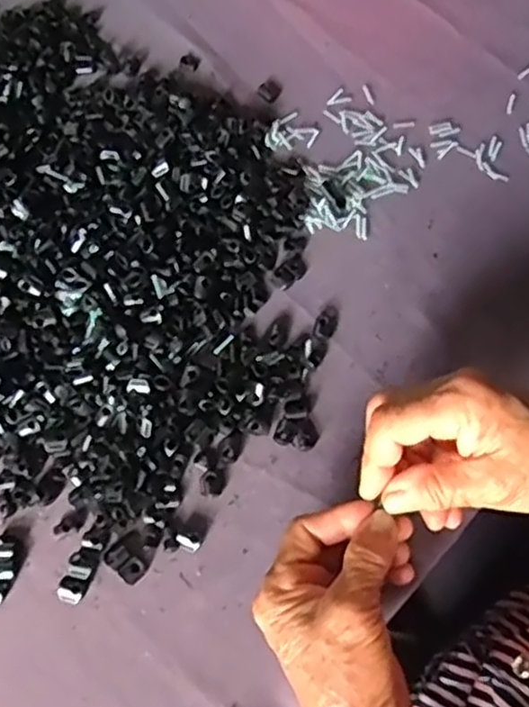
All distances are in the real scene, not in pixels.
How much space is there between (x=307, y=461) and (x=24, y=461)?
17.0cm

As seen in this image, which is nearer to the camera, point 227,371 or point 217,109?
point 227,371

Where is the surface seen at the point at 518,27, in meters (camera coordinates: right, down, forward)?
(0.202, -0.259, 0.539)

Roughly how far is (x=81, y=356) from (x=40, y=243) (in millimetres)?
82

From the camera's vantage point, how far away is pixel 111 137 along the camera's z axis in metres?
0.513

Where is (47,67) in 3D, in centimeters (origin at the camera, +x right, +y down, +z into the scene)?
(-17.0, -22.3, 53.6)

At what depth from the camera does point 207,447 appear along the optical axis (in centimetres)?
42.2

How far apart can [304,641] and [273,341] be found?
0.187 m

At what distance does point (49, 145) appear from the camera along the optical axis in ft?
1.668

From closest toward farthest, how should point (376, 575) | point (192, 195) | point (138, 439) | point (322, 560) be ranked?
point (376, 575)
point (322, 560)
point (138, 439)
point (192, 195)

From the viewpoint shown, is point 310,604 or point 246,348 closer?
point 310,604

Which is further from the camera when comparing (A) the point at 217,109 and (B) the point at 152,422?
(A) the point at 217,109

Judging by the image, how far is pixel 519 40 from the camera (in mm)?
536

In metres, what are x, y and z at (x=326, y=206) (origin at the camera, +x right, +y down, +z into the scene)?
(0.043, -0.103, 0.485)

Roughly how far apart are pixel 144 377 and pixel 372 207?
201mm

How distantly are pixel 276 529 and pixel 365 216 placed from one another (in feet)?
0.726

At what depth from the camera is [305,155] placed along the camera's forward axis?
50.8 cm

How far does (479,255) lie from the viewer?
0.472 metres

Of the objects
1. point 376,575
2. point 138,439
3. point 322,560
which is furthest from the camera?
point 138,439

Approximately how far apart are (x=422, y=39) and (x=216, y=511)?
40.4cm

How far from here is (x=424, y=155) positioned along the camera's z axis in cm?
50.4

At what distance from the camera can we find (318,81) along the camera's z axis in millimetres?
537

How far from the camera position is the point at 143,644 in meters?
0.393
